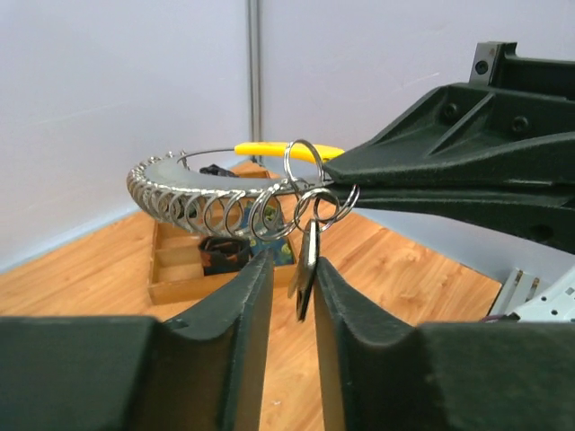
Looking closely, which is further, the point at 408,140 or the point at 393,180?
the point at 408,140

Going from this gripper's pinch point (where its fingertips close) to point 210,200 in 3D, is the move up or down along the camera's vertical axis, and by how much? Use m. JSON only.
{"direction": "up", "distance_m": 0.025}

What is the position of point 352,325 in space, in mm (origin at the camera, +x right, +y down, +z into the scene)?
(13, 23, 76)

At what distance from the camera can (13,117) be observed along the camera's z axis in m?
0.582

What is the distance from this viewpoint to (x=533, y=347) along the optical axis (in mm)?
33

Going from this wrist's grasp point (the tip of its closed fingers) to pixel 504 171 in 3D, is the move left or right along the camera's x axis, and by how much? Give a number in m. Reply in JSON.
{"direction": "right", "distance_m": 0.074}

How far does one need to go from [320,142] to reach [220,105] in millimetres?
273

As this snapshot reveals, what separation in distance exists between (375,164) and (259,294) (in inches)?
2.48

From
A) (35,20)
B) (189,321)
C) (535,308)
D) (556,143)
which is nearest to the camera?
(189,321)

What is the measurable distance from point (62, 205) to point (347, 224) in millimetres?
600

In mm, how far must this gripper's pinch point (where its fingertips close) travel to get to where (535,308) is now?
390

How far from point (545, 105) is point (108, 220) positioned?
32.50 inches

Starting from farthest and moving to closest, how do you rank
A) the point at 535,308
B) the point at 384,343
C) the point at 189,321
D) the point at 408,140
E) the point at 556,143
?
the point at 535,308, the point at 408,140, the point at 556,143, the point at 189,321, the point at 384,343

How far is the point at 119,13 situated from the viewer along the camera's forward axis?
2.096ft

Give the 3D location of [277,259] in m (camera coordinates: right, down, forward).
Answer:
(-0.030, 0.078, 0.662)

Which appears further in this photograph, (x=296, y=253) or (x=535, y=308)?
(x=296, y=253)

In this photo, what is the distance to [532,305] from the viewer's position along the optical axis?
407 millimetres

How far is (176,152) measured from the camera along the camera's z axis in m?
0.856

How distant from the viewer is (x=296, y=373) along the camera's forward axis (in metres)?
0.511

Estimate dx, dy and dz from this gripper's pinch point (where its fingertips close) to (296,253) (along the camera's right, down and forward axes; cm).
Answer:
(0.8, 4.6, 50.3)

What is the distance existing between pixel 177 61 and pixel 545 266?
869 mm

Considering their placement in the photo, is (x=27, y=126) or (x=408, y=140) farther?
(x=27, y=126)

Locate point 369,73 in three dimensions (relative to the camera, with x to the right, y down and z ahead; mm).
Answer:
(160, -304, 729)

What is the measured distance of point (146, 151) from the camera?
2.609ft

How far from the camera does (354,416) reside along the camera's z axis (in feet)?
0.207

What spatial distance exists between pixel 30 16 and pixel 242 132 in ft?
1.729

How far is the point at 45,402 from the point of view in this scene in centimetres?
3.0
